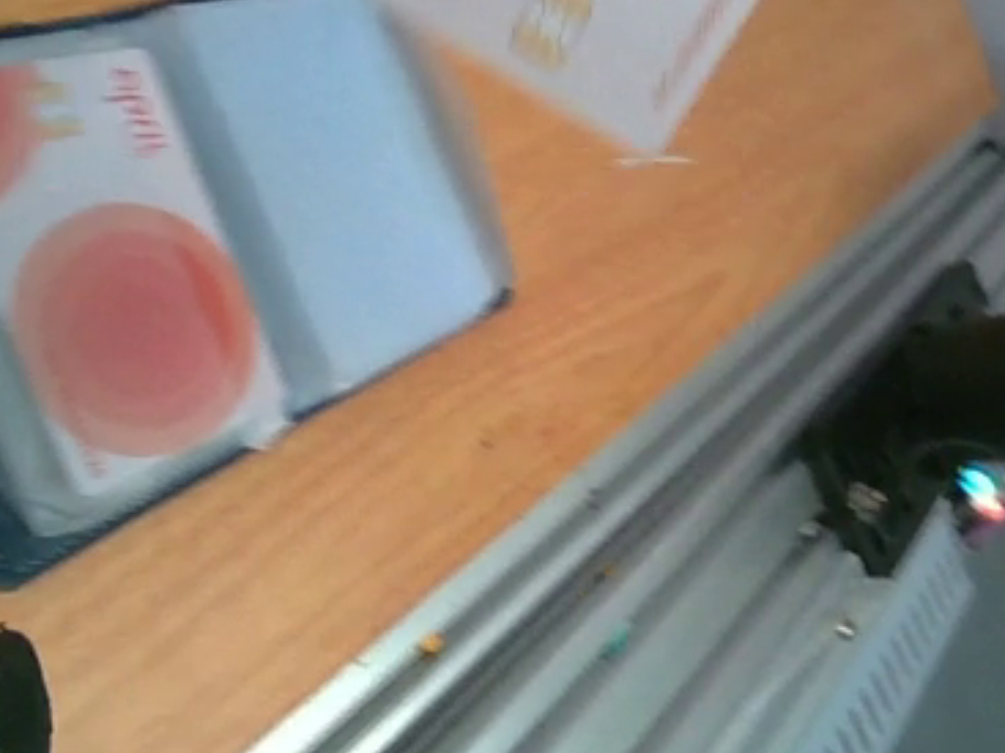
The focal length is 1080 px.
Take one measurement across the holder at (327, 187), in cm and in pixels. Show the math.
True size ≈ 10.1 cm
Edge pixels: (81, 23), (172, 488)
Size in pixels = √((172 - 81)² + (488 - 23)²) = 474 px
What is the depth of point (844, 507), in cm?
40.6
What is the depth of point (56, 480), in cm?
20.3
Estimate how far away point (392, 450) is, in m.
0.274
